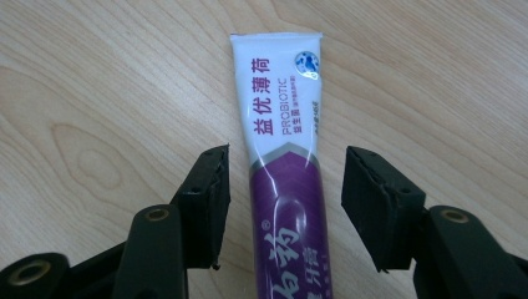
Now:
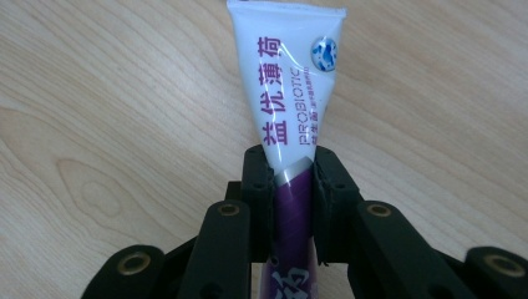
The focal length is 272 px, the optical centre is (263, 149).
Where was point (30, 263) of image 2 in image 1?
[14, 235]
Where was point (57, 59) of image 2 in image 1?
[60, 18]
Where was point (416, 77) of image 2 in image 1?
[440, 62]
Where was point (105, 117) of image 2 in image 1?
[109, 82]
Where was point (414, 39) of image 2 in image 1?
[438, 23]
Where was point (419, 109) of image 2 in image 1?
[442, 94]
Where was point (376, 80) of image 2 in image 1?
[399, 62]
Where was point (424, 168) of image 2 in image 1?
[446, 155]
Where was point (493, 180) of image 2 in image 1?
[517, 170]
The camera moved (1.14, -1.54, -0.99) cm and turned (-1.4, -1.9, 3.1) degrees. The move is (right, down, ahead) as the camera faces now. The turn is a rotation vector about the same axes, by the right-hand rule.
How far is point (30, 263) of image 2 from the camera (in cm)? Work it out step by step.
Match in image 1: (14, 235)
Lens distortion: small
Corrected for the turn = (14, 235) rotated by (1.4, 1.9, -3.1) degrees = (37, 238)
Disparity in y = 238 - 263 = -25 px
Pixels from centre = 238 - 149 = 89 px
Depth = (focal length * move down - pixels from centre * move ahead) / disparity = (272 * (-1.54) - 89 * (-0.99)) / (-25) = (-418.88 - (-88.11)) / (-25) = -330.77 / (-25) = 13.2 cm
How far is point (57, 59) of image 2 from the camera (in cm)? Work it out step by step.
Match in image 1: (60, 18)
Lens distortion: small
Corrected for the turn = (60, 18) rotated by (1.4, 1.9, -3.1) degrees = (65, 24)
Disparity in y = 24 - 59 = -35 px
Pixels from centre = 24 - 149 = -125 px
Depth = (focal length * move down - pixels from centre * move ahead) / disparity = (272 * (-1.54) - (-125) * (-0.99)) / (-35) = (-418.88 - 123.75) / (-35) = -542.63 / (-35) = 15.5 cm
